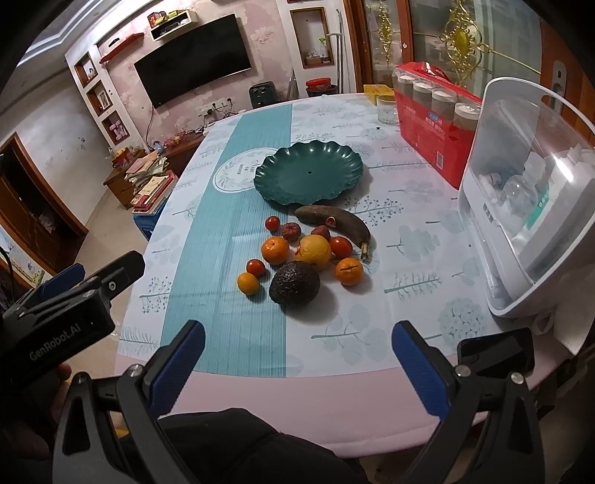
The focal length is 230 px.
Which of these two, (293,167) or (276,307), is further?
(293,167)

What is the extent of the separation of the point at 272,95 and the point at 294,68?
33.6cm

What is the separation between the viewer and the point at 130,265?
0.115 metres

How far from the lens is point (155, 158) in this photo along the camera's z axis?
4.582ft

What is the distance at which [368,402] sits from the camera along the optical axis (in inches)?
9.11

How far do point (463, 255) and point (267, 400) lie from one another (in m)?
0.377

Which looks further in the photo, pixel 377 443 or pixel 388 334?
pixel 388 334

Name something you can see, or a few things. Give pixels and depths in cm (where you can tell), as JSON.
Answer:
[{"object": "dark green scalloped plate", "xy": [309, 175], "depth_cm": 48.4}, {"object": "phone", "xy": [497, 352]}, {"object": "browned banana", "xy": [335, 222], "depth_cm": 36.9}, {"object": "dark avocado", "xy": [295, 284], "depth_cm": 28.8}, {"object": "white lidded box", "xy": [536, 194]}]

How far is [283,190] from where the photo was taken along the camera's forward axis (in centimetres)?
47.4

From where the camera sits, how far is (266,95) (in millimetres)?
1593

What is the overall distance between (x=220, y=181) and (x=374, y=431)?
24.48 inches

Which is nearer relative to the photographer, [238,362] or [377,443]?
[377,443]

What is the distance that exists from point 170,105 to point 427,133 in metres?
2.424

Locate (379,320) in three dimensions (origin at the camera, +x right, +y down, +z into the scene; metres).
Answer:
(0.110, 0.087, 0.289)

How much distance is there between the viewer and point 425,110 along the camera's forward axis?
35.9cm

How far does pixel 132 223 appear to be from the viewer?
1899 millimetres

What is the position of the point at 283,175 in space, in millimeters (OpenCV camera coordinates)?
(-35, -187, 504)

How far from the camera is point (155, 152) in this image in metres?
1.446
